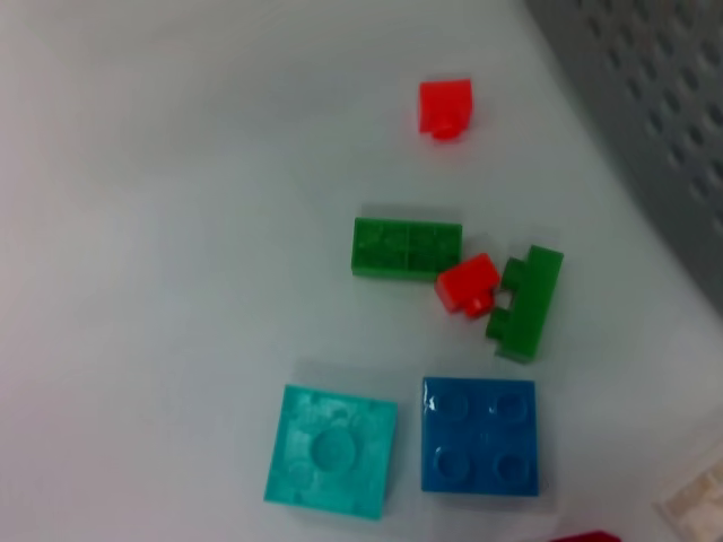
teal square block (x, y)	[331, 451]
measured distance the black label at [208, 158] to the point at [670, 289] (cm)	Can't see any black label.
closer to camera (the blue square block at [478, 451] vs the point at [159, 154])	blue square block at [478, 451]
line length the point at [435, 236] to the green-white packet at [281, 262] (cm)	Not in this picture.
